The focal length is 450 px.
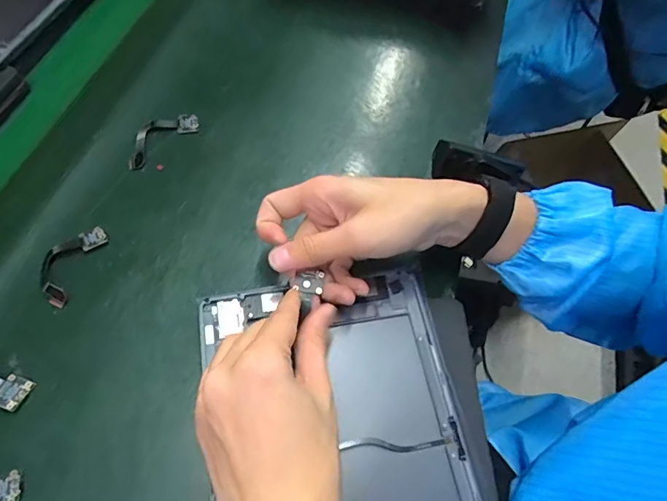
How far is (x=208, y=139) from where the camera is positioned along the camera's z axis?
16.99 inches

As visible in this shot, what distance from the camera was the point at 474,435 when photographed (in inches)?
12.00

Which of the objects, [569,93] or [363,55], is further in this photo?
[569,93]

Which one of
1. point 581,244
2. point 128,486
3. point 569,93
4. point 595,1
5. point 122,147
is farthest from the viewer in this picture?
point 569,93

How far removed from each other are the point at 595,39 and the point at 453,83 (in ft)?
1.26

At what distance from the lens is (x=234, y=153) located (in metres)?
0.43

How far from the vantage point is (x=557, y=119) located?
2.916 ft

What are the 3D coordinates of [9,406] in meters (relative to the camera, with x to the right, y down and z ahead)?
(-0.218, 0.105, 0.300)

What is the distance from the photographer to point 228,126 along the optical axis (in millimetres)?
444

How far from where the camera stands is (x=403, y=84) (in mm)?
480

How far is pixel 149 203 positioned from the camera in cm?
39.9

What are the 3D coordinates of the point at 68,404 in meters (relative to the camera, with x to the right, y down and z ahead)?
(-0.182, 0.106, 0.308)

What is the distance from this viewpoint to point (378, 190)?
307mm

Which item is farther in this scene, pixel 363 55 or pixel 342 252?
pixel 363 55

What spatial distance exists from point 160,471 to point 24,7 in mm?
490

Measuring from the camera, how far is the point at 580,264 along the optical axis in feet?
1.06

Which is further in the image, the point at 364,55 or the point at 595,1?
the point at 595,1

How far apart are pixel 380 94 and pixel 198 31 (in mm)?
218

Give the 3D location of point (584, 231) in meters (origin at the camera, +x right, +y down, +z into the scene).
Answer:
(0.182, -0.014, 0.324)

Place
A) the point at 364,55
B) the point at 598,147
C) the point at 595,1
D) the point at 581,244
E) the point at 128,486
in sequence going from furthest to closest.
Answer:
the point at 598,147, the point at 595,1, the point at 364,55, the point at 581,244, the point at 128,486

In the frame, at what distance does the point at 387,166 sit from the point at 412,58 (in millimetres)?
148

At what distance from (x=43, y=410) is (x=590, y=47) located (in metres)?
0.87

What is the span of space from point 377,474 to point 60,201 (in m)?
0.34
